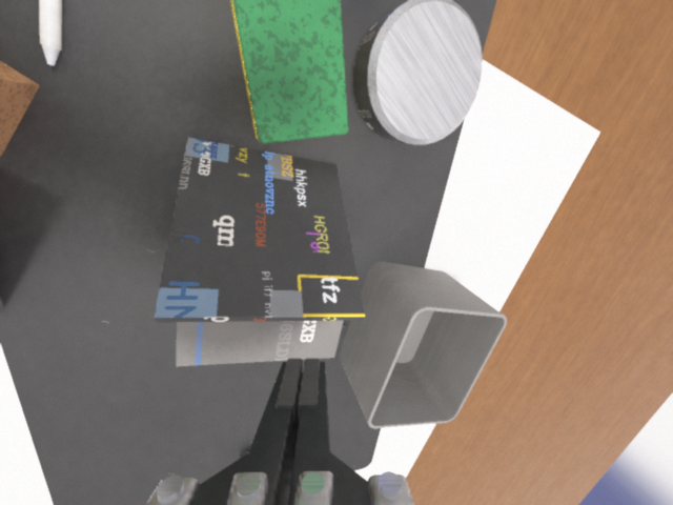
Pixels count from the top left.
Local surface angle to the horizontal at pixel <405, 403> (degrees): 90
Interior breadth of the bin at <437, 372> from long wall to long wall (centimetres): 9.0
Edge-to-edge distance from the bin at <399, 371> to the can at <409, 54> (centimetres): 10.5
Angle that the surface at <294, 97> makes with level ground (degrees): 0
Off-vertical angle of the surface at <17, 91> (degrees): 0
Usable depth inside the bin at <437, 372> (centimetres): 7.6
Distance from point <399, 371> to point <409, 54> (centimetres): 28.9
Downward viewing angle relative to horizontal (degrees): 61
